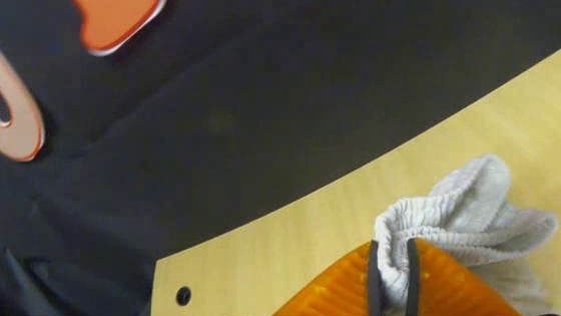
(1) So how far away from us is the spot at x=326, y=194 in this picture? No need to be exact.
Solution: about 626 mm
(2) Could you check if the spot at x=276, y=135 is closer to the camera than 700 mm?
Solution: yes
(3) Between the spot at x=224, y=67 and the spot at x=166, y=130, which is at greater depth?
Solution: the spot at x=166, y=130
